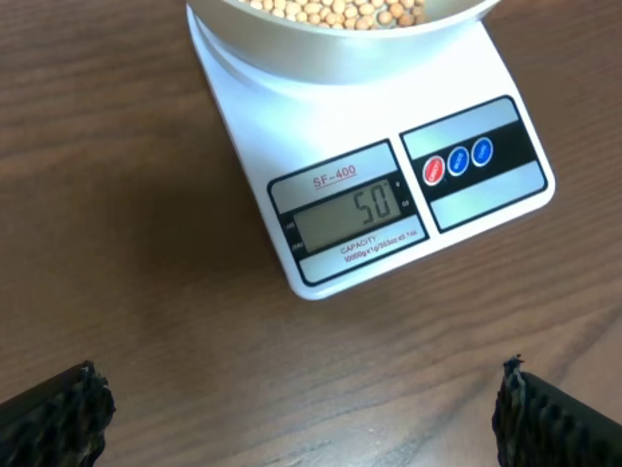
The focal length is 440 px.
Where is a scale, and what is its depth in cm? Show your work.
Position in the image: (397, 163)
Edge pixels: (240, 158), (498, 55)
Apparent size = sqrt((498 - 240)^2 + (158 - 55)^2) = 278 px
Physical size: about 15.0 cm
Distance = focal length * physical size / apparent size = 440 * 15.0 / 278 = 23.7 cm
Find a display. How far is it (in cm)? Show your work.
Position in the image: (361, 208)
Edge pixels: (301, 234), (394, 196)
Apparent size = sqrt((394 - 301)^2 + (234 - 196)^2) = 100 px
Physical size: about 5.1 cm
Distance = focal length * physical size / apparent size = 440 * 5.1 / 100 = 22.4 cm
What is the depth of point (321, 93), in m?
0.211
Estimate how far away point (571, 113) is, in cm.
25.6
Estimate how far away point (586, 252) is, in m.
0.239
